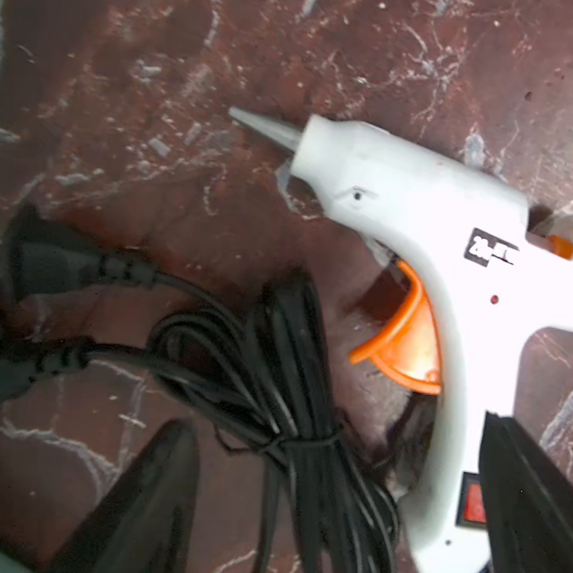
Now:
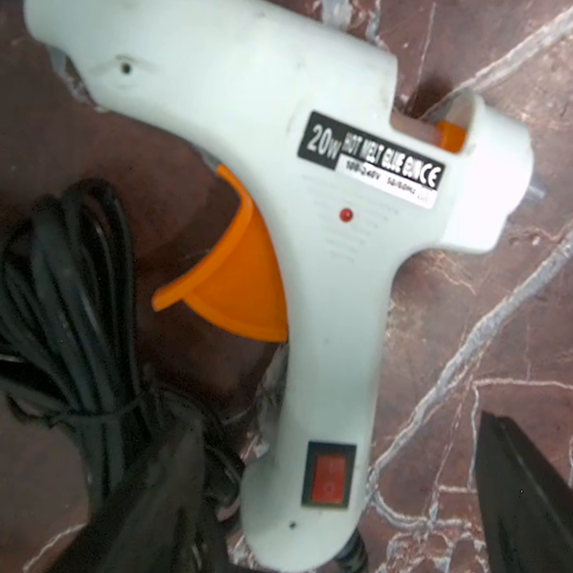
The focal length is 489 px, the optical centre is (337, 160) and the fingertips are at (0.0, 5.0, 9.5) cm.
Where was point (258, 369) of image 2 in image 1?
[400, 423]
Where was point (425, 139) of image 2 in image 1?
[547, 249]
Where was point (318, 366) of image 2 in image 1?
[468, 413]
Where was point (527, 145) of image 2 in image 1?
out of view
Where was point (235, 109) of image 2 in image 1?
[424, 224]
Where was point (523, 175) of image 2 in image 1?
out of view
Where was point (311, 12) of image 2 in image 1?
[457, 157]
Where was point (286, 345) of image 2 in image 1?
[438, 397]
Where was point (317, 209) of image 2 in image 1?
[475, 294]
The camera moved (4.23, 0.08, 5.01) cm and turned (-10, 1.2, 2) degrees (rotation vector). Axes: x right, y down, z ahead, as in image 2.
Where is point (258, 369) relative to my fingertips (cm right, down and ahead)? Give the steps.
In image 1: (400, 423)
Lens distortion: small
Corrected for the turn = (400, 423) rotated by (10, -1.2, -2) degrees = (392, 319)
Parallax in x = 392 − 258 = 134 px
Pixels from centre = 392 − 337 = 55 px
Depth = (focal length × move right − pixels from centre × move ahead) / parallax = (489 × 4.23 − 55 × 5.01) / 134 = (2068.47 − 275.55) / 134 = 1792.92 / 134 = 13.4 cm
Right of the camera ≈ -2.2 cm
Down from the camera ≈ 5.4 cm
From the fingertips = (right, down, depth) − fingertips = (-2.2, 5.4, 13.4) − (0.0, 5.0, 9.5) = (-2.2, 0.4, 3.9) cm
Would closing now pinch that exact spot? no
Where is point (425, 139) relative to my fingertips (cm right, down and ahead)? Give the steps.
In image 1: (547, 249)
Lens distortion: small
Corrected for the turn = (547, 249) rotated by (10, -1.2, -2) degrees = (533, 155)
Parallax in x = 533 − 425 = 108 px
Pixels from centre = 533 − 337 = 196 px
Depth = (focal length × move right − pixels from centre × move ahead) / parallax = (489 × 4.23 − 196 × 5.01) / 108 = (2068.47 − 981.96) / 108 = 1086.51 / 108 = 10.1 cm
Right of the camera = (x − centre x) × depth / focal length = (425 − 337) × 10.1 / 489 = 1.8 cm
Down from the camera = (y − centre y) × depth / focal length = (139 − 160) × 10.1 / 489 = -0.4 cm
From the fingertips = (right, down, depth) − fingertips = (1.8, -0.4, 10.1) − (0.0, 5.0, 9.5) = (1.8, -5.4, 0.6) cm
Would closing now pinch that exact spot? no
